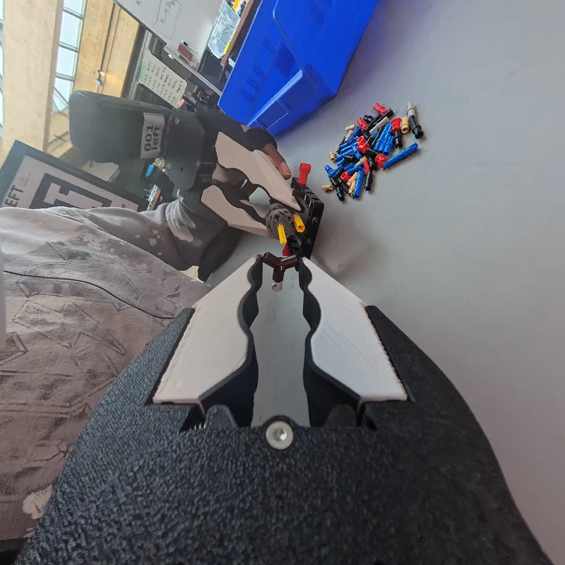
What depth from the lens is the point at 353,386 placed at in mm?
66

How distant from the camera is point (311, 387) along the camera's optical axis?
7.5cm

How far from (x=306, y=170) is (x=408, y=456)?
0.20 m

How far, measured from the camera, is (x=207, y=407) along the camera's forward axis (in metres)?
0.06

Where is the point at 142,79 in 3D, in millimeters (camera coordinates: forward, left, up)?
(1898, 1123, 1627)

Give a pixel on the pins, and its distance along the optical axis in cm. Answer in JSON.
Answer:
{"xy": [370, 153], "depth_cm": 19.4}

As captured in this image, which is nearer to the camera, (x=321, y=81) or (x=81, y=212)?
(x=321, y=81)

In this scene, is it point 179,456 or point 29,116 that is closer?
point 179,456

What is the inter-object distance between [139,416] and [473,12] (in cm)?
30.2

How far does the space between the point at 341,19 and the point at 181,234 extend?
0.37m

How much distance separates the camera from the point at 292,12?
23.5cm

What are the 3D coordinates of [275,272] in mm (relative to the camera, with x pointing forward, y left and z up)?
(148, 4, 6)

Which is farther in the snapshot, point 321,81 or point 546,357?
point 321,81

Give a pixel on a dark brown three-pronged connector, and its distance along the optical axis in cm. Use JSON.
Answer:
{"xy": [279, 265], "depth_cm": 14.7}

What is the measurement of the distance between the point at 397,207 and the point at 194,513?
180mm

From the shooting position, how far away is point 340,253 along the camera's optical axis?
19.2 cm

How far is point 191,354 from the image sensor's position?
0.07m

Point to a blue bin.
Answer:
(290,61)

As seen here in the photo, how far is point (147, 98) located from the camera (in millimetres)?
4558

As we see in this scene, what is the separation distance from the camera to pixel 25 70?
3.61m
